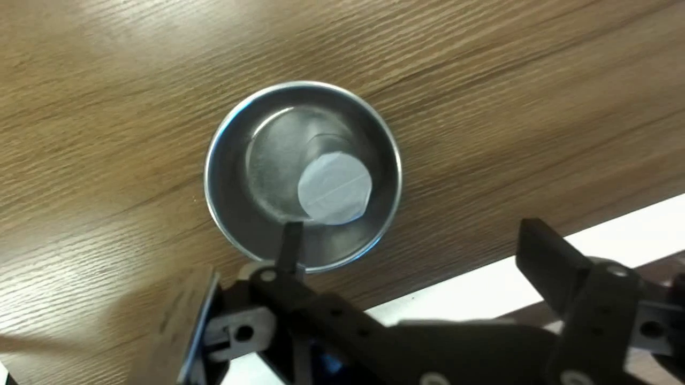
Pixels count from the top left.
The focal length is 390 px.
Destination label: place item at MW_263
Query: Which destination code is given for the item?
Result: MW_263
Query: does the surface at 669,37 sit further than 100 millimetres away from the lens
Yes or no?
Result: Yes
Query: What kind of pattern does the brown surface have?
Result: Wood grain
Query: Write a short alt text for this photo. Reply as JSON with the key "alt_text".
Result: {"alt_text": "A round metal bowl holding a small pale object on a brown wood-grain surface, with black gripper parts at the bottom edge"}
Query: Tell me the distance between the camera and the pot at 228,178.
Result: 268 millimetres
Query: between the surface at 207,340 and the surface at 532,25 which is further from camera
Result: The surface at 532,25
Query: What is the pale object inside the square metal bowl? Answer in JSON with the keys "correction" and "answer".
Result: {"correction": "The metal bowl is round, not square", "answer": "A small whitish-grey object with a roundish flat face; exactly what it is isn't clear"}
